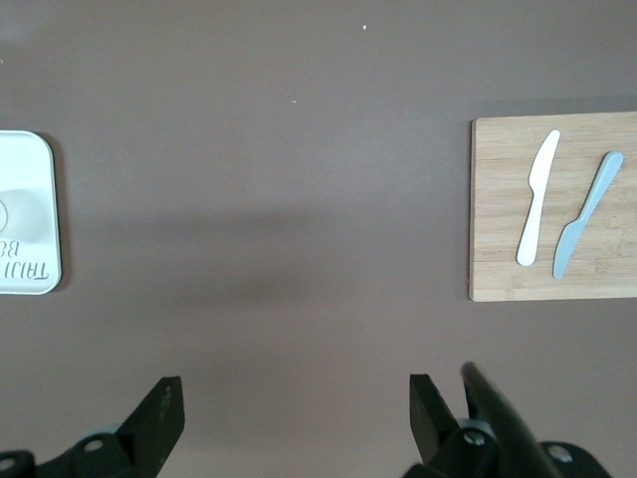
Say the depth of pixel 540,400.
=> About 543 millimetres.
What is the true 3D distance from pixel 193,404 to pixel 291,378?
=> About 149 millimetres.
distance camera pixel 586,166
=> About 491 millimetres.
